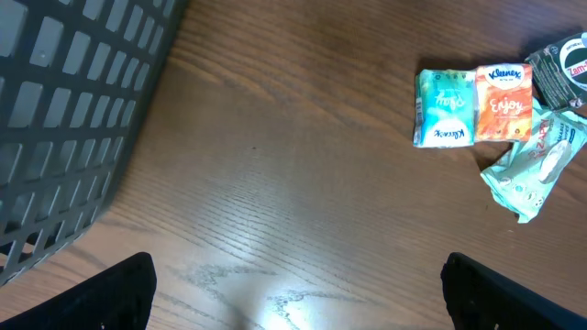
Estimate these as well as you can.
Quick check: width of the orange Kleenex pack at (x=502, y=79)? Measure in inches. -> About 2.0 inches across.
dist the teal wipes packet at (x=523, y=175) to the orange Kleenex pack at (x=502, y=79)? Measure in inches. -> I get 3.7 inches.
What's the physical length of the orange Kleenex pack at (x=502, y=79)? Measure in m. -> It's 0.073 meters long.
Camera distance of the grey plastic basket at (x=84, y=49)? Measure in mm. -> That's 183 millimeters.
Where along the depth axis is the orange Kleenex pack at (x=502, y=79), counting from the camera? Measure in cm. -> 28.0 centimeters from the camera.
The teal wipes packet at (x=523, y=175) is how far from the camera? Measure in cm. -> It's roughly 28.3 centimeters from the lens.
